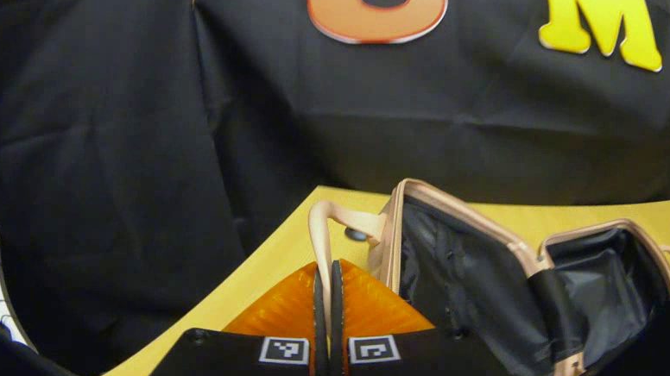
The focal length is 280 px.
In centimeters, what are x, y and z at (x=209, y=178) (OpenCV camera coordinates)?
(-26.7, -1.6, 54.1)

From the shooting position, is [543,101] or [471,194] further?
[471,194]

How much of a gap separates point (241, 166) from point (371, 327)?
1.851ft

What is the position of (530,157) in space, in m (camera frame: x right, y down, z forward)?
(0.369, -0.048, 0.419)

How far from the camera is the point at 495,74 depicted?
37.4 centimetres

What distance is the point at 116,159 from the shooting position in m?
0.401

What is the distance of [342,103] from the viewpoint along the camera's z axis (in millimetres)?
483

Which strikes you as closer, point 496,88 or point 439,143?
point 496,88

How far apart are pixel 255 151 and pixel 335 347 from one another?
55.7cm

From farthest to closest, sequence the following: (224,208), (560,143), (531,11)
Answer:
(224,208) > (560,143) > (531,11)

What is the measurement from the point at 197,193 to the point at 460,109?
21.75 inches

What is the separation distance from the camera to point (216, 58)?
0.471m

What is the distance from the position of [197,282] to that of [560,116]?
2.907 feet

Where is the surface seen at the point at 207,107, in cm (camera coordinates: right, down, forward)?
(-26.4, -18.0, 49.6)

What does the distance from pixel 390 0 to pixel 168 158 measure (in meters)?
0.547

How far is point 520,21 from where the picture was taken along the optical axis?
0.304 metres

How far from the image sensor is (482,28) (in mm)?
340

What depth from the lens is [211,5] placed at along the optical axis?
0.411 m

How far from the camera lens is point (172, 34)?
389mm

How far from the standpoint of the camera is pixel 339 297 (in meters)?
0.100

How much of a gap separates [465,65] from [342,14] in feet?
0.813

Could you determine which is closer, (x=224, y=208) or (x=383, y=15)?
(x=383, y=15)

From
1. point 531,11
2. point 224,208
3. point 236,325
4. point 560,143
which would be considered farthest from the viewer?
point 224,208
